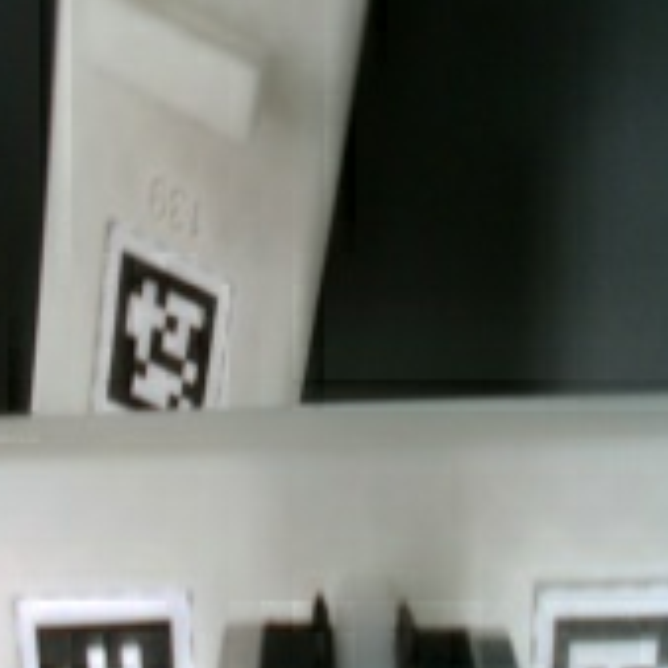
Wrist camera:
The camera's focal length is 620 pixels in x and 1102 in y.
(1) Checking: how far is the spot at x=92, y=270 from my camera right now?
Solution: 12.7 centimeters
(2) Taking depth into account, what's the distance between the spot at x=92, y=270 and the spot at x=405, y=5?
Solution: 7.0 centimeters
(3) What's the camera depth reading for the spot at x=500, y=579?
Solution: 10.6 centimeters
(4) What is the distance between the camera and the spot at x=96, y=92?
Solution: 11.9 centimeters
